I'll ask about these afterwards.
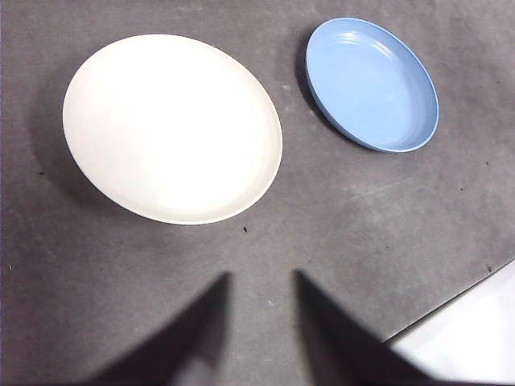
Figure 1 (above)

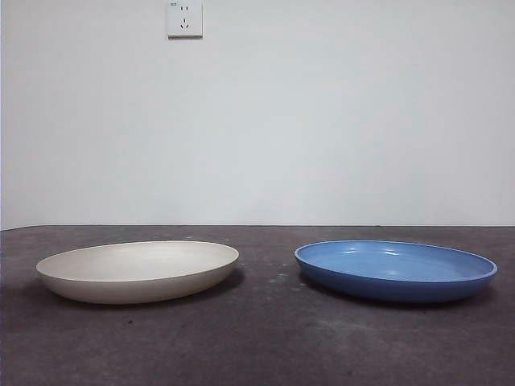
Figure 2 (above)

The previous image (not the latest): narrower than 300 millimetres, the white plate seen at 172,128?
Yes.

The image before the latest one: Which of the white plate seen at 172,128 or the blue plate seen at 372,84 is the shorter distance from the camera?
The white plate.

